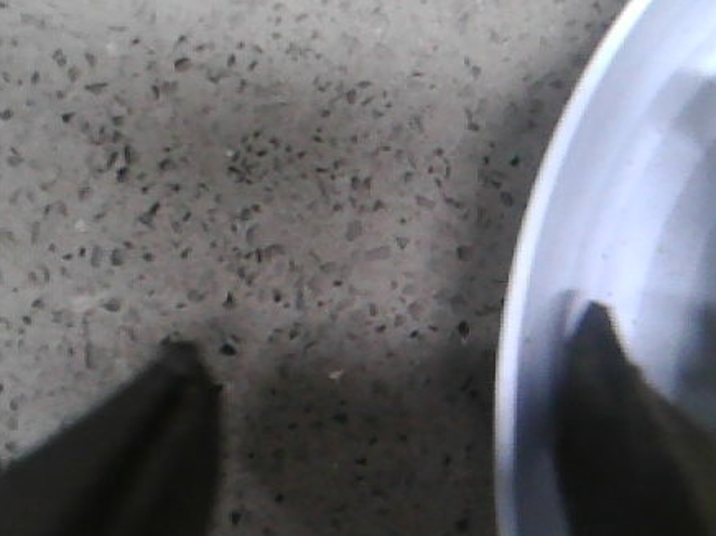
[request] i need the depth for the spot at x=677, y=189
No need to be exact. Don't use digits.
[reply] fourteen centimetres
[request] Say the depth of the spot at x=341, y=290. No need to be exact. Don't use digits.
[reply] fourteen centimetres
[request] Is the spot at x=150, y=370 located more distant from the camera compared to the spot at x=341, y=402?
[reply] nope
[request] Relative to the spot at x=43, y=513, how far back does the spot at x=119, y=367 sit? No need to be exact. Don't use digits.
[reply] six centimetres
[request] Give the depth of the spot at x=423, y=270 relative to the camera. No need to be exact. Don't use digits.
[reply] fourteen centimetres
